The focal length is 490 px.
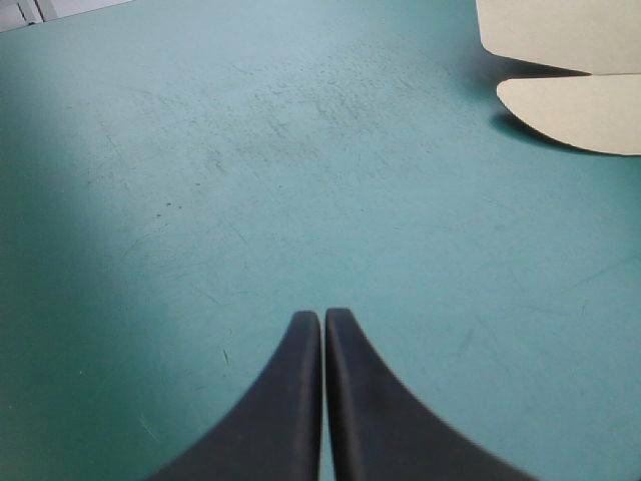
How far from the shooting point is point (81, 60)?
601mm

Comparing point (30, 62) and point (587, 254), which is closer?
point (587, 254)

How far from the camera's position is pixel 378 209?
40.6 cm

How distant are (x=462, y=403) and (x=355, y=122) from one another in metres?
0.288

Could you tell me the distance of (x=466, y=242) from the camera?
0.379 metres

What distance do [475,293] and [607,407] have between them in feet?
0.326

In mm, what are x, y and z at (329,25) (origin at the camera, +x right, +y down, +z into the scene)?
(16, -247, 647)

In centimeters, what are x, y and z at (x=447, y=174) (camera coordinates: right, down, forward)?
(11.3, -3.5, 43.1)

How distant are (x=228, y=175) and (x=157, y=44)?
0.927ft

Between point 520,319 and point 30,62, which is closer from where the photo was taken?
point 520,319

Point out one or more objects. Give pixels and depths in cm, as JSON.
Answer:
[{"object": "bare teal-green cover", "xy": [250, 199], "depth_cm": 42.1}]

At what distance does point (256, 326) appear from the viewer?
0.333 metres

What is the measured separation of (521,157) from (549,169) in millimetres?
26

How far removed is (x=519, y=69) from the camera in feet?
1.835

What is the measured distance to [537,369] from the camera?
307mm

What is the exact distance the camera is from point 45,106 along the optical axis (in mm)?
531

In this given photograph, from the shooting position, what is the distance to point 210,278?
36.3cm

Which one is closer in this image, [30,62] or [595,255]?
[595,255]
